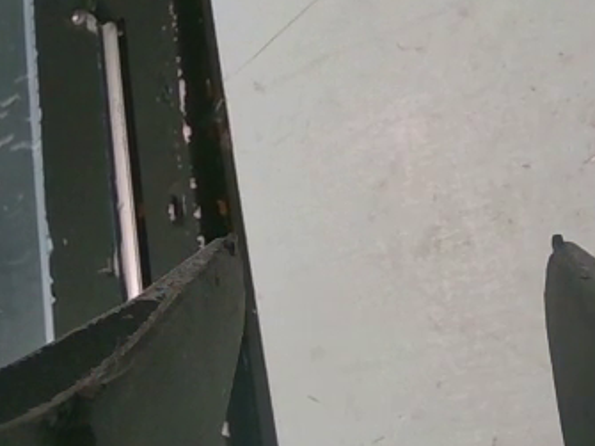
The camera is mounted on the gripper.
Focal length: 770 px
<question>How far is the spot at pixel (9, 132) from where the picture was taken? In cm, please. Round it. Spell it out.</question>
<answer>Fifty-four centimetres.</answer>
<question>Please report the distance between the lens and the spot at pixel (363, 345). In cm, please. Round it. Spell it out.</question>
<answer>Thirty-seven centimetres.</answer>
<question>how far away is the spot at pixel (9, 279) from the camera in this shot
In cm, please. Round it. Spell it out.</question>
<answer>Fifty-two centimetres.</answer>
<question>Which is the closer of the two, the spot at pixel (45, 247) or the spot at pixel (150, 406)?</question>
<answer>The spot at pixel (150, 406).</answer>
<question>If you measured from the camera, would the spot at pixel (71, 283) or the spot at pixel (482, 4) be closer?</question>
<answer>The spot at pixel (482, 4).</answer>
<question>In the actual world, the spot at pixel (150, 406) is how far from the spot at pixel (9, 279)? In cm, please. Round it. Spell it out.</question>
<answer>Forty-six centimetres.</answer>
